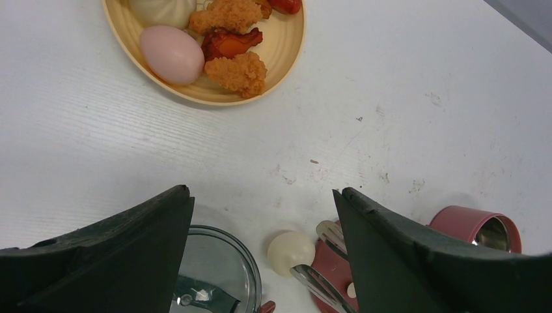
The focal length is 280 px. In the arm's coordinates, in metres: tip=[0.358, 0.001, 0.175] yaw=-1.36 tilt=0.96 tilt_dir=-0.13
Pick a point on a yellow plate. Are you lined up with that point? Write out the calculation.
Yellow plate: pixel (278, 49)
Where the gripper would land if lowered straight down: (204, 175)
Error right in the image ≈ 0.081 m
Error up in the image ≈ 0.144 m
Image right, in the arm's axes = (cos(yaw), sin(yaw)) = (cos(-1.36), sin(-1.36)) = (0.209, -0.978)
Image up, in the arm's axes = (-sin(yaw), cos(yaw)) = (0.978, 0.209)
Move = error right × image right + error up × image up = 0.081 × (0.209, -0.978) + 0.144 × (0.978, 0.209) = (0.158, -0.049) m
New position = tip + move = (0.358, 0.001) + (0.158, -0.049) = (0.516, -0.048) m
Distance to move = √(0.158² + (-0.049)²) = 0.165 m
Lined up (within 0.02 m)? 0.165 ≥ 0.02, so no
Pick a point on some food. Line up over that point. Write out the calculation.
Food: pixel (238, 73)
Where the gripper would land if lowered straight down: (204, 175)
Error right in the image ≈ 0.022 m
Error up in the image ≈ 0.100 m
Image right, in the arm's axes = (cos(yaw), sin(yaw)) = (cos(-1.36), sin(-1.36)) = (0.209, -0.978)
Image up, in the arm's axes = (-sin(yaw), cos(yaw)) = (0.978, 0.209)
Move = error right × image right + error up × image up = 0.022 × (0.209, -0.978) + 0.100 × (0.978, 0.209) = (0.102, -0.001) m
New position = tip + move = (0.358, 0.001) + (0.102, -0.001) = (0.460, 0.000) m
Distance to move = √(0.102² + (-0.001)²) = 0.102 m
Lined up before moving (within 0.02 m)? 0.102 ≥ 0.02, so no
